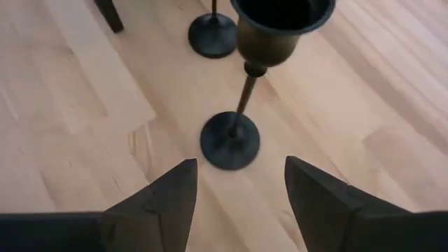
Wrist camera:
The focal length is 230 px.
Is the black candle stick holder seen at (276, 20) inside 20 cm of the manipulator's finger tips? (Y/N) Y
